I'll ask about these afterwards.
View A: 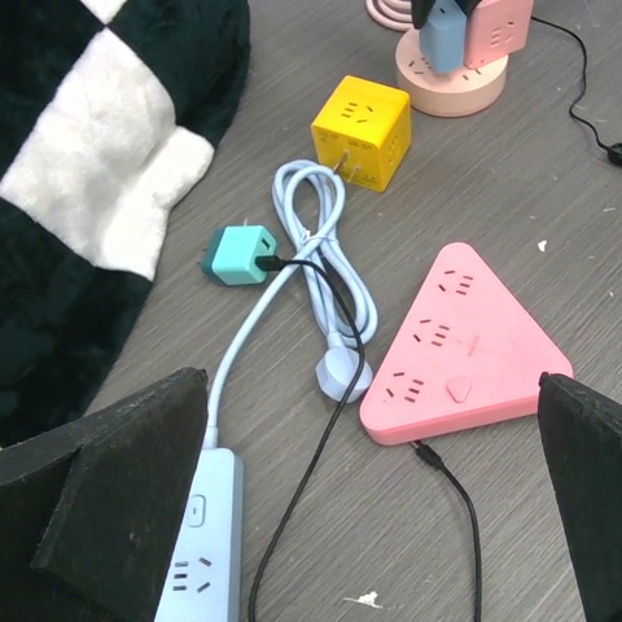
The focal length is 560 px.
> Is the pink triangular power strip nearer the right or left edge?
right
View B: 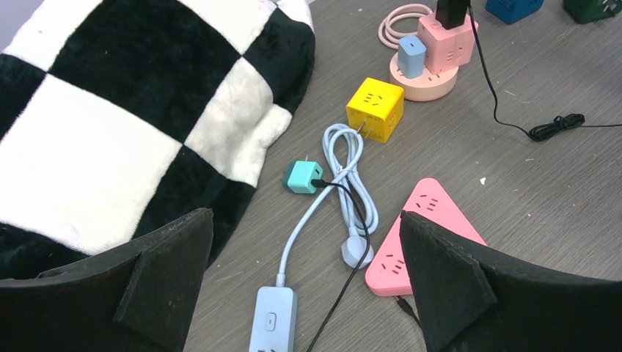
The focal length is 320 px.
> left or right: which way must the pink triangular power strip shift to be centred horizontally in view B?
left
